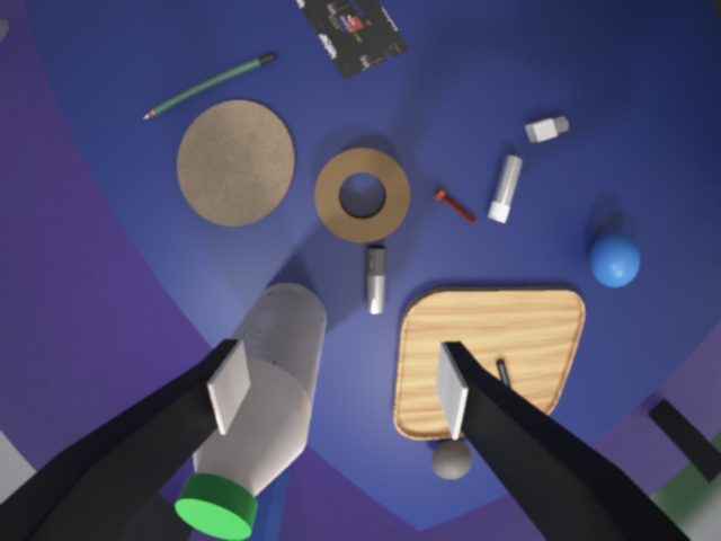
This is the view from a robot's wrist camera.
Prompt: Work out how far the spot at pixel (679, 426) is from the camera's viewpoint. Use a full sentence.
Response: The spot at pixel (679, 426) has a depth from the camera of 1268 mm.

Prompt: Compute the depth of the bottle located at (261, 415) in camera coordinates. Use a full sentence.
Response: From the look of it, the bottle located at (261, 415) is 123 mm from the camera.

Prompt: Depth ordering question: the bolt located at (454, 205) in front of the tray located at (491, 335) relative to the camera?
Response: Yes

